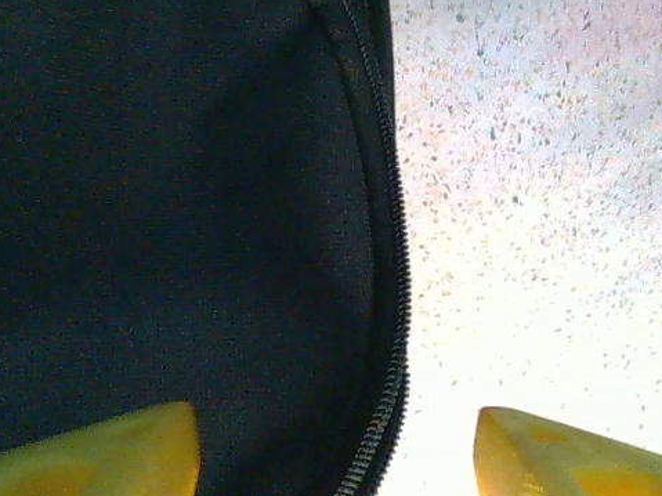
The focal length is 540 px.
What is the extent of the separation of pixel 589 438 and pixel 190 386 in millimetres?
111

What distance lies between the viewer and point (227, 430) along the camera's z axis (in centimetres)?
15.4

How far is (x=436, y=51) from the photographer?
0.226 m

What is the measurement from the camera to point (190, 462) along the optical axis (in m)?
0.091

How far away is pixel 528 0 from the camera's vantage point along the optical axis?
0.249 meters

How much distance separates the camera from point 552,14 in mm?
255

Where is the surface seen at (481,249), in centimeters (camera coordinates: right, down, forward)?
(6.7, 0.1, 23.9)

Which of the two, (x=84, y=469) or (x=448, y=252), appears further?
(x=448, y=252)

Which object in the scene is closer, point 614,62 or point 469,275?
point 469,275

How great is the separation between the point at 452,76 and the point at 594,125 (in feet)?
0.300

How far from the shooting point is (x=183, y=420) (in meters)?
0.086

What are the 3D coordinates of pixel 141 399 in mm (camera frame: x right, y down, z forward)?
(-54, 43, 154)

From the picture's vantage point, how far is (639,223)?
287mm

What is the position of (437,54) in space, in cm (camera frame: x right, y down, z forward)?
(4.5, -8.2, 22.6)

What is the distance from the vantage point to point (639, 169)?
0.286 meters

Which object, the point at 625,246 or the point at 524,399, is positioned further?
the point at 625,246

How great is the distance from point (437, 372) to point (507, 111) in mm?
121

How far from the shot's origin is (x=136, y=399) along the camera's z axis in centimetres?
15.4

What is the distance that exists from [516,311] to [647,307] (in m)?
0.096

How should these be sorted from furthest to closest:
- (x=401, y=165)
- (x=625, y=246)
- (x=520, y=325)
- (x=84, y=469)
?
(x=625, y=246) → (x=520, y=325) → (x=401, y=165) → (x=84, y=469)

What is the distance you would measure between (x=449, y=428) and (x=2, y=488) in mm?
197

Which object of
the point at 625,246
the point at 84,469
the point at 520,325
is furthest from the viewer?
the point at 625,246

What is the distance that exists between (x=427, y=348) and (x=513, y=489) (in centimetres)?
15.3
